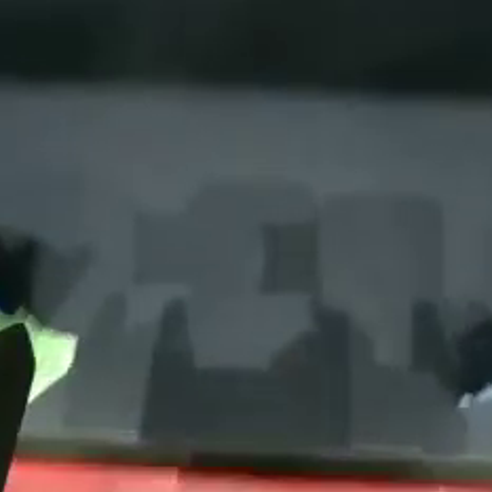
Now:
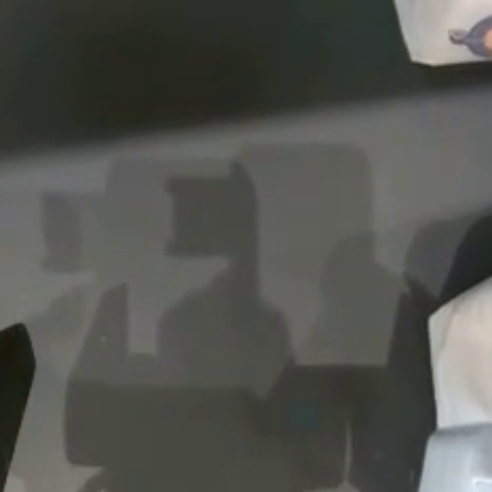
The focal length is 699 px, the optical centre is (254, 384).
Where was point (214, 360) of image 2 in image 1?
[444, 289]
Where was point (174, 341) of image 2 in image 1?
[414, 266]
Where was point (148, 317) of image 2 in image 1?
[396, 243]
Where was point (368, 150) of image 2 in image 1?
out of view
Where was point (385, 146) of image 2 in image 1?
out of view
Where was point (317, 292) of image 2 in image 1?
out of view
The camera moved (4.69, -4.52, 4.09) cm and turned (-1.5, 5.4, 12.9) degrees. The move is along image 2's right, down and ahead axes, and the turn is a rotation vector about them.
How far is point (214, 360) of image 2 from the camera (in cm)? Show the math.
In image 1: (444, 289)
Lens distortion: small
With the camera's turn undone = (444, 289) rotated by (1.5, -5.4, -12.9) degrees = (349, 240)
Parallax in x = 349 - 214 = 135 px
Pixels from centre = 349 - 254 = 95 px
Depth = (focal length · move right - pixels from centre · move ahead) / parallax = (699 · 4.69 - 95 · 4.09) / 135 = (3278.31 - 388.55) / 135 = 2889.76 / 135 = 21.4 cm
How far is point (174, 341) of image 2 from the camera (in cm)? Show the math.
In image 1: (414, 266)
Lens distortion: small
With the camera's turn undone = (414, 266) rotated by (1.5, -5.4, -12.9) degrees = (315, 224)
Parallax in x = 315 - 174 = 141 px
Pixels from centre = 315 - 254 = 61 px
Depth = (focal length · move right - pixels from centre · move ahead) / parallax = (699 · 4.69 - 61 · 4.09) / 141 = (3278.31 - 249.49) / 141 = 3028.82 / 141 = 21.5 cm
